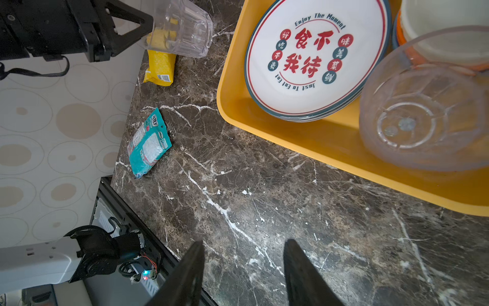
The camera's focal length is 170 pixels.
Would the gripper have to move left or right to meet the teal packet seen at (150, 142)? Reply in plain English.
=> It's left for the teal packet seen at (150, 142).
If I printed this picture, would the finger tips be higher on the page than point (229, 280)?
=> Yes.
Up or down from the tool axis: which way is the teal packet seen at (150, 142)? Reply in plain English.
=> The gripper should go down.
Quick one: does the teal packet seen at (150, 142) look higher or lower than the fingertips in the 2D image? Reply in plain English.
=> The teal packet seen at (150, 142) is higher in the 2D image.
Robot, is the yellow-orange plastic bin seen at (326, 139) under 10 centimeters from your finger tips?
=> no
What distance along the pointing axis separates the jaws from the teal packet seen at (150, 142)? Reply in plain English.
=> Close to 35.7 centimeters.
